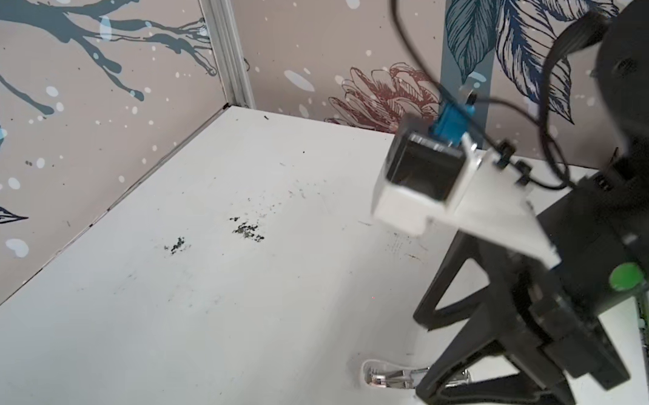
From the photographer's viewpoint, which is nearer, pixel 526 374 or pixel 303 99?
pixel 526 374

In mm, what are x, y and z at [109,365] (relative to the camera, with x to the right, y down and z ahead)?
(-218, 158, 458)

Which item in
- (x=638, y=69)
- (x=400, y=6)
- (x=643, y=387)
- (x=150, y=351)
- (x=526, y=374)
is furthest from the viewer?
(x=400, y=6)

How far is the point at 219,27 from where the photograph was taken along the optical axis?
0.80m

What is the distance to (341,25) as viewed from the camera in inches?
27.49

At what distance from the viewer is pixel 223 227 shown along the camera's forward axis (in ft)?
1.94

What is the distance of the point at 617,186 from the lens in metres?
0.18

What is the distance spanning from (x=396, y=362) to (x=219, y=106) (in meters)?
0.63

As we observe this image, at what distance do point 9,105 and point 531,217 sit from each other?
1.982ft

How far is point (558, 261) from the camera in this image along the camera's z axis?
0.19 metres

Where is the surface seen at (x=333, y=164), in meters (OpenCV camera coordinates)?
(0.020, -0.059, 0.671)

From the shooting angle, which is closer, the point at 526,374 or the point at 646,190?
the point at 646,190

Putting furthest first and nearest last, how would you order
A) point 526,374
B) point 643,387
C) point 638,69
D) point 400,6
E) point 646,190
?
point 400,6
point 643,387
point 526,374
point 646,190
point 638,69

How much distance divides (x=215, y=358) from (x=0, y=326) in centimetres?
25.9

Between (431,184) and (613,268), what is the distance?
0.308 ft

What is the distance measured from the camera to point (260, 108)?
90.5cm

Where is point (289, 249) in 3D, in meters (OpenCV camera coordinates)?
(-0.042, 0.057, 0.545)

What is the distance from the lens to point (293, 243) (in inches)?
21.81

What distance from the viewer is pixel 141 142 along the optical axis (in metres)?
0.72

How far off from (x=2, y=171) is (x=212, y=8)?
417mm

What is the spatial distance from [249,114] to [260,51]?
11.5cm

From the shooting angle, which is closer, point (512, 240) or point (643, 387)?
point (512, 240)

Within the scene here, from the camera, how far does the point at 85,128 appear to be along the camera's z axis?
0.63 metres
